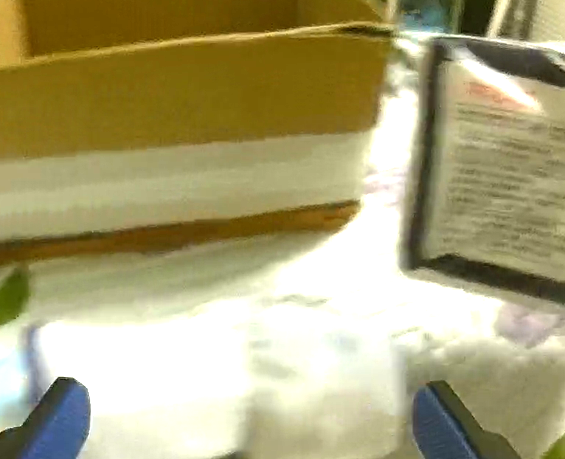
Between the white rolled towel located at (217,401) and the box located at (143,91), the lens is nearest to the white rolled towel.
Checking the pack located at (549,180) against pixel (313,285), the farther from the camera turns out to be pixel (313,285).
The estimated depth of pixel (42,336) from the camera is 12.8 centimeters.
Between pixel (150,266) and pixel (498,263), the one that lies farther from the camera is pixel (150,266).
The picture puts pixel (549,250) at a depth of 12.6 centimeters.
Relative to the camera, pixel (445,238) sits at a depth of 13.4 centimeters.
